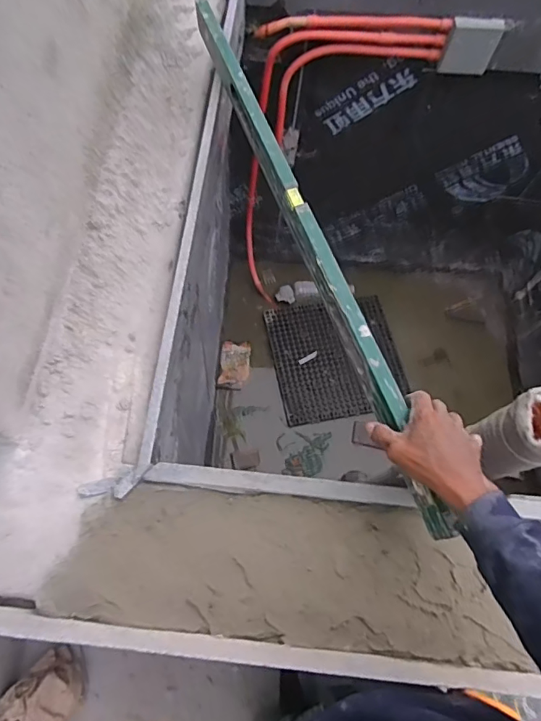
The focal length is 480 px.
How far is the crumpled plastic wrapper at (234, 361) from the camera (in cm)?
198.2
